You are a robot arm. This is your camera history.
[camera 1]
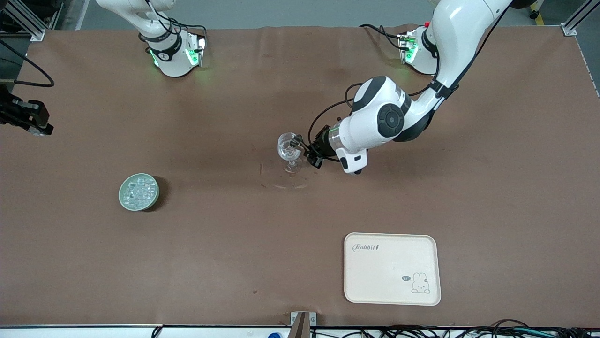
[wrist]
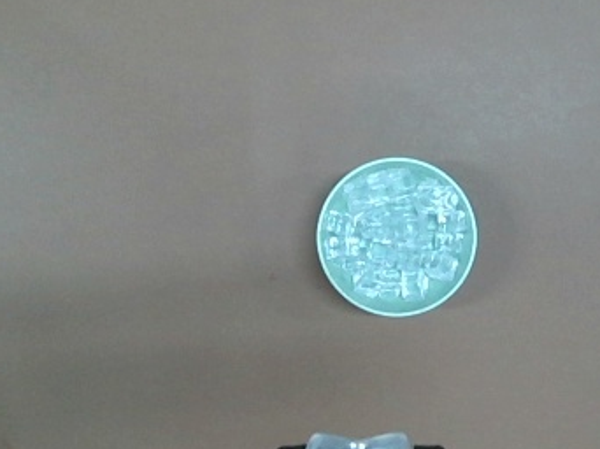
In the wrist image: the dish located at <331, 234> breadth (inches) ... 5.3
